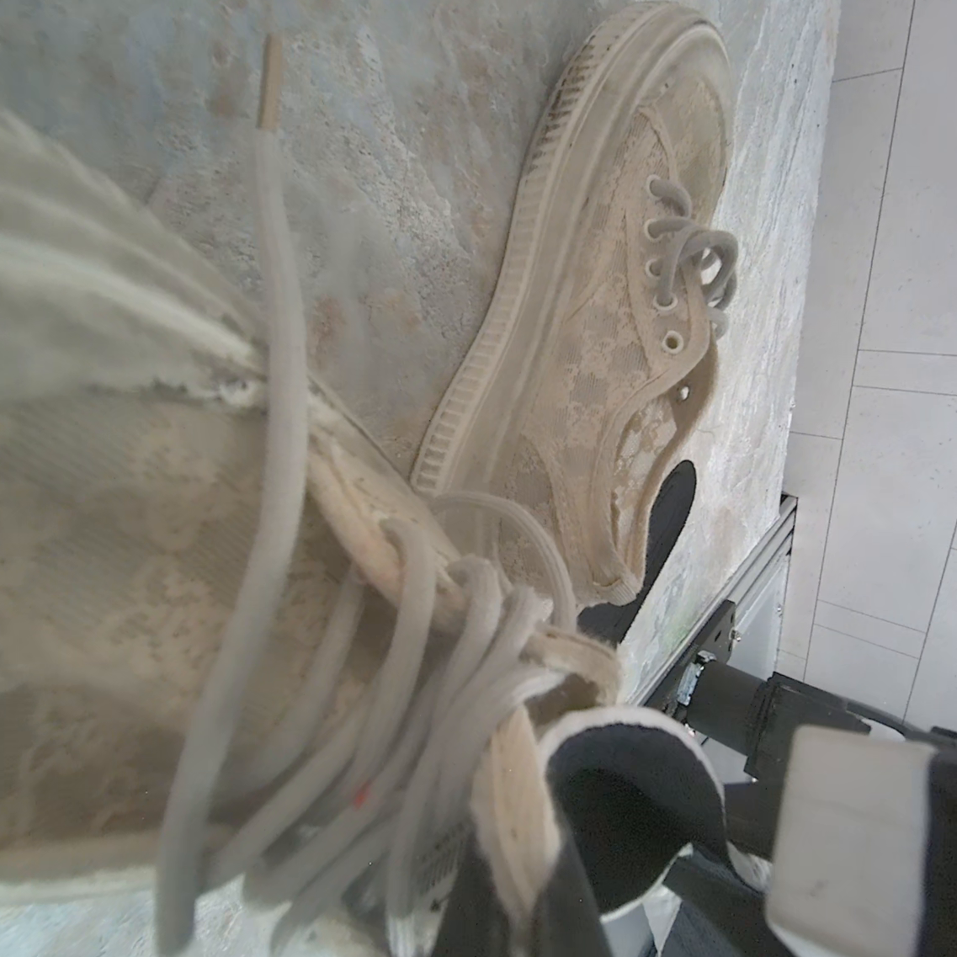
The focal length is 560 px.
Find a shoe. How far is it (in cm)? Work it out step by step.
Pixel: (579, 393)
Edges: (532, 512), (709, 24)
Apparent span = sqrt((709 - 532)^2 + (512 - 24)^2) = 519 px
Real span ≈ 19.5 cm
Depth = focal length * real span / apparent span = 560 * 19.5 / 519 = 21.0 cm
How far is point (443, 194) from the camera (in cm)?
20.4
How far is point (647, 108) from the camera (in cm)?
21.0
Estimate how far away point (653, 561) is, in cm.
40.0
